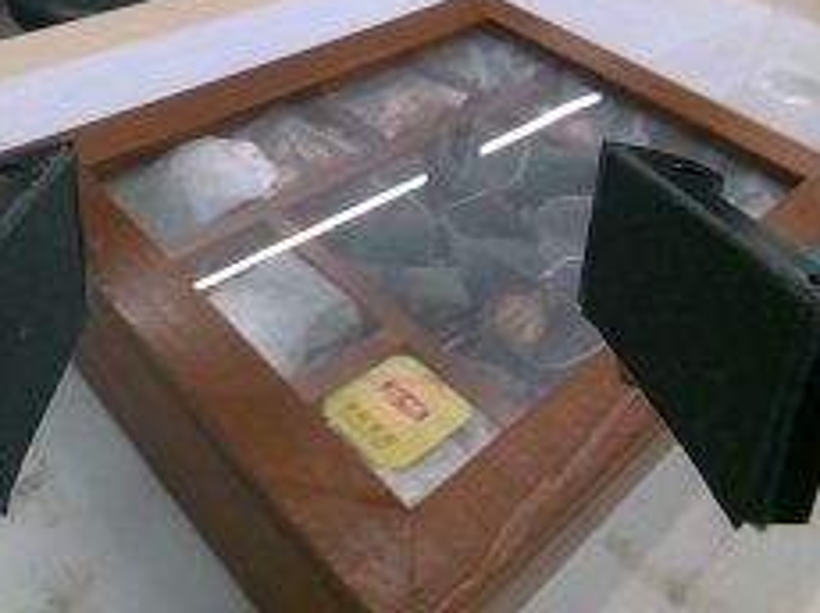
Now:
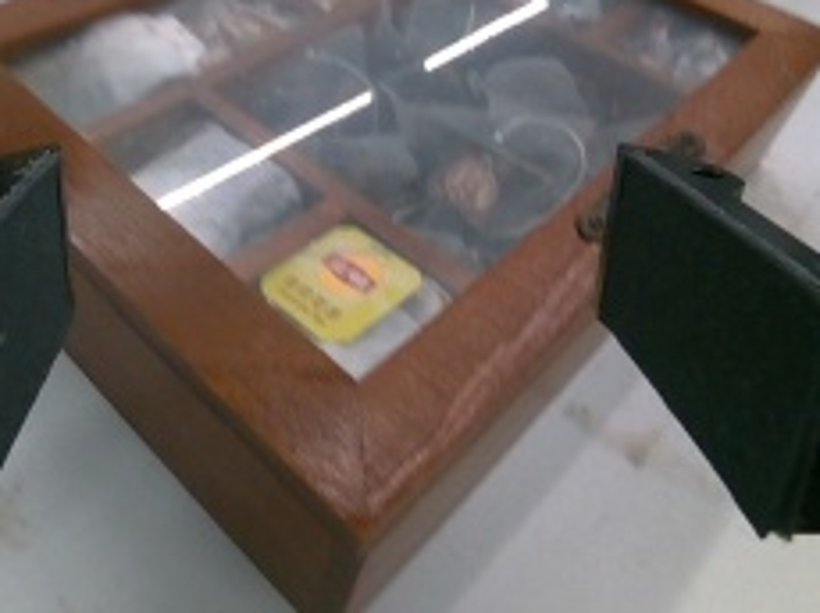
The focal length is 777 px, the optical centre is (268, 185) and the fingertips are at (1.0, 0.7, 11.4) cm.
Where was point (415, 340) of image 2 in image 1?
[464, 471]
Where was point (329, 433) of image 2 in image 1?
[383, 557]
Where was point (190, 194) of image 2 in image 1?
[261, 315]
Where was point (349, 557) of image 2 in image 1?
out of view
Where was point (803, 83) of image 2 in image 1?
out of view
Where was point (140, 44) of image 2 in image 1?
[220, 166]
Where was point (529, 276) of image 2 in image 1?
[573, 415]
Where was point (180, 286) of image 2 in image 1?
[250, 406]
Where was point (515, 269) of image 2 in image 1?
[560, 407]
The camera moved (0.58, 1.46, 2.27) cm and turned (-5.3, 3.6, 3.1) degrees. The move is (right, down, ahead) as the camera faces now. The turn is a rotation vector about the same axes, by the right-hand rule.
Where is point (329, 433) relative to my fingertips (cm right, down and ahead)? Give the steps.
In image 1: (383, 557)
Lens distortion: small
With the camera's turn undone = (383, 557) rotated by (5.3, -3.6, -3.1) degrees = (347, 465)
Shift in y = 465 - 433 = 32 px
Pixels from centre = 465 - 185 = 280 px
Depth = (focal length * move down - pixels from centre * move ahead) / shift = (777 * 1.46 - 280 * 2.27) / 32 = (1134.42 - 635.6) / 32 = 498.82 / 32 = 15.6 cm
Right of the camera = (x - centre x) * depth / focal length = (329 - 268) * 15.6 / 777 = 1.2 cm
Down from the camera = (y - centre y) * depth / focal length = (433 - 185) * 15.6 / 777 = 5.0 cm
From the fingertips = (right, down, depth) - fingertips = (1.2, 5.0, 15.6) - (1.0, 0.7, 11.4) = (0.2, 4.3, 4.2) cm
Would the fingertips close on that exact spot? no
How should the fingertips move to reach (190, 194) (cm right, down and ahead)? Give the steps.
In image 1: (261, 315)
Lens distortion: small
With the camera's turn undone = (261, 315) rotated by (5.3, -3.6, -3.1) degrees = (217, 244)
Shift in y = 244 - 194 = 50 px
Pixels from centre = 244 - 185 = 59 px
Depth = (focal length * move down - pixels from centre * move ahead) / shift = (777 * 1.46 - 59 * 2.27) / 50 = (1134.42 - 133.93) / 50 = 1000.49 / 50 = 20.0 cm
Right of the camera = (x - centre x) * depth / focal length = (190 - 268) * 20.0 / 777 = -2.0 cm
Down from the camera = (y - centre y) * depth / focal length = (194 - 185) * 20.0 / 777 = 0.2 cm
From the fingertips = (right, down, depth) - fingertips = (-2.0, 0.2, 20.0) - (1.0, 0.7, 11.4) = (-3.0, -0.5, 8.6) cm
Would the fingertips close on that exact spot? no
